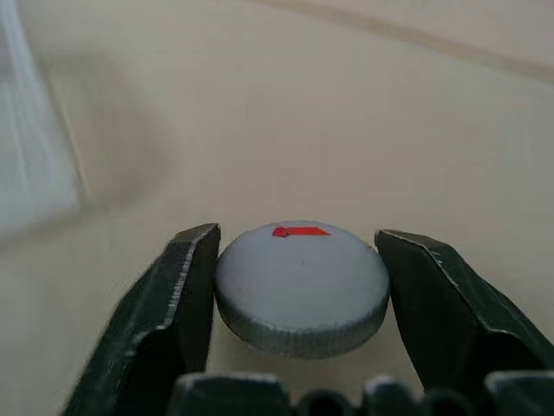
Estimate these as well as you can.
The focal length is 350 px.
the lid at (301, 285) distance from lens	7.9 centimetres
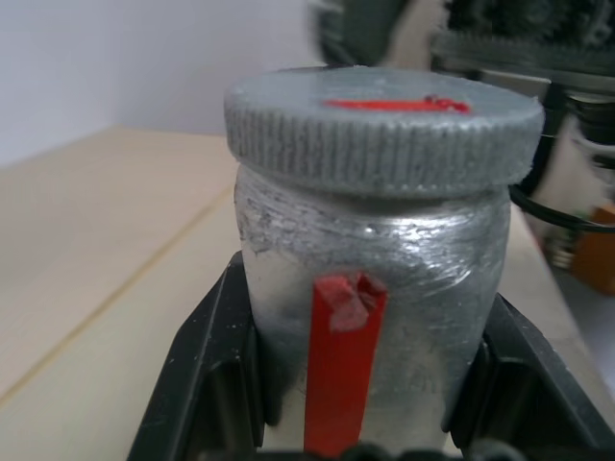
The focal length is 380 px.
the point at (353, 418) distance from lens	6.1 centimetres
